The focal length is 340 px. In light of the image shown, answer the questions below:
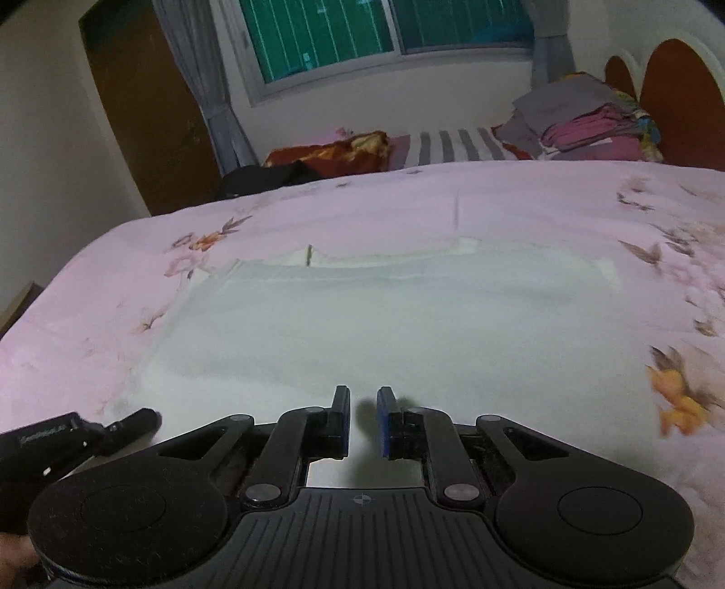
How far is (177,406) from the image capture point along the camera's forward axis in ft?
0.699

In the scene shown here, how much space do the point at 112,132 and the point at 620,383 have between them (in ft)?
8.814

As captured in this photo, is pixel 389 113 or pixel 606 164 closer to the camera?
pixel 606 164

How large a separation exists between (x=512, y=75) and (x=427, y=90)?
0.444 meters

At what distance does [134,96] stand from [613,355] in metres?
2.477

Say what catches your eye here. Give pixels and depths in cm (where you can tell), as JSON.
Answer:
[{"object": "window", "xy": [384, 28]}, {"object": "cloth", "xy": [384, 325], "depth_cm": 22.5}, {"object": "red headboard", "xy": [679, 90]}, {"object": "brown wardrobe", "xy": [136, 100], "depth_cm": 144.4}]

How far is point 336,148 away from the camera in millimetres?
1227

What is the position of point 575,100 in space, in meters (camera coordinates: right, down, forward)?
(0.796, -0.801, 0.886)

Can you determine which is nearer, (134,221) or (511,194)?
(511,194)

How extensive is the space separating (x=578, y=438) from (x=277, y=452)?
5.77 inches

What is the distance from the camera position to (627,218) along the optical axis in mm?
253

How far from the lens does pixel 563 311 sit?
196 mm

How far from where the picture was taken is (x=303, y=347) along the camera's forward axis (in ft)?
0.748

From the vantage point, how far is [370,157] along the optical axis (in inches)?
40.54

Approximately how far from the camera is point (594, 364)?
16.2cm

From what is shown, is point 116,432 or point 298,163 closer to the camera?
point 116,432

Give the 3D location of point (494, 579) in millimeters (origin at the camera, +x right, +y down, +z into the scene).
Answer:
(19, 39, 35)

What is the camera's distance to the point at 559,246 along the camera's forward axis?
0.245 metres
